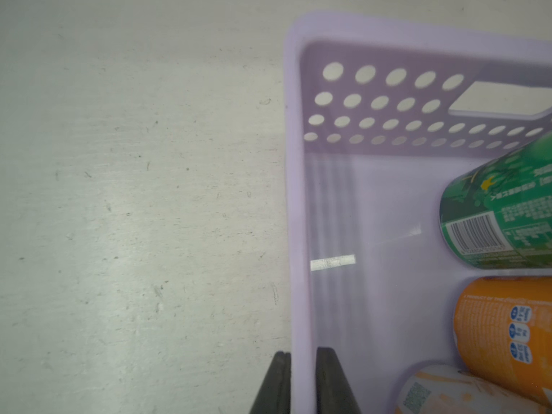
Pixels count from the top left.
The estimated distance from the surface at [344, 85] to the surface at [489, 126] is 0.10m.
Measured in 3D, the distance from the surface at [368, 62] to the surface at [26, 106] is 0.20m.
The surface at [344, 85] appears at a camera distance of 0.11m.
